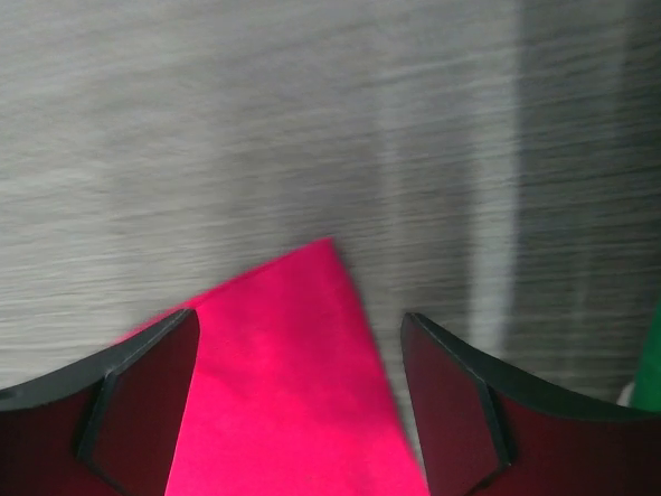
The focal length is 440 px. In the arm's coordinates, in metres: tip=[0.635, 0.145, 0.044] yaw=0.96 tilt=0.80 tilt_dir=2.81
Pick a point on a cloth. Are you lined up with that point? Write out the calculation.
Cloth: at (292, 448)
Spot straight below the gripper: (307, 312)
Gap right in the image ≈ -0.006 m
Gap up in the image ≈ -0.056 m
Image right, in the arm's axes = (cos(yaw), sin(yaw)) = (cos(0.96), sin(0.96)) = (0.574, 0.819)
Image up, in the arm's axes = (-sin(yaw), cos(yaw)) = (-0.819, 0.574)
Move = gap right × image right + gap up × image up = -0.006 × (0.574, 0.819) + (-0.056) × (-0.819, 0.574) = (0.042, -0.037) m
Goal = tip + move = (0.635, 0.145) + (0.042, -0.037) = (0.677, 0.108) m
Distance to move = √(0.042² + (-0.037)²) = 0.056 m
Lined up (within 0.02 m)? 0.056 ≥ 0.02, so no
